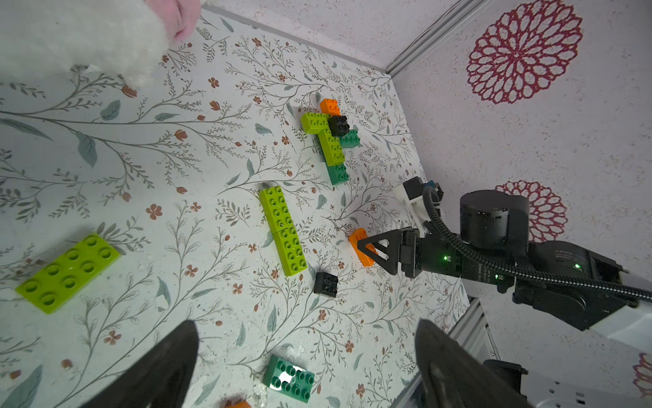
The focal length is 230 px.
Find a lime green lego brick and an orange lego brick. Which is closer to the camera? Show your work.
Lime green lego brick: pixel (66, 275), depth ~ 20.8 cm
Orange lego brick: pixel (358, 234), depth ~ 45.6 cm
Depths: 20.8 < 45.6
Answer: lime green lego brick
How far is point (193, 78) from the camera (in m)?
0.349
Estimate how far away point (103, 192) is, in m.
0.252
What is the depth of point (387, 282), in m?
0.483
